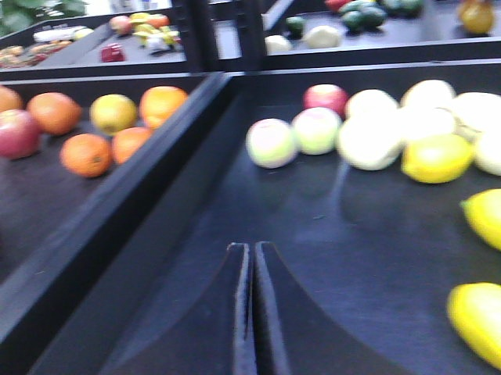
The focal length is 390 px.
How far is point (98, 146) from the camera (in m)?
0.654
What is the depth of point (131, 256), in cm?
46.6
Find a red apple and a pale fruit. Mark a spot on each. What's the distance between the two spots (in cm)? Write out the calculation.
Red apple: at (325, 98), depth ≈ 67.4 cm
Pale fruit: at (317, 132), depth ≈ 60.6 cm
Difference in the image plane ≈ 7.3 cm
Depth difference = 67.4 - 60.6 = 6.8 cm
Straight-line distance = √(difference in the image plane² + depth difference²) = √(7.3² + 6.8²) = 10.0 cm
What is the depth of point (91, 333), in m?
0.386
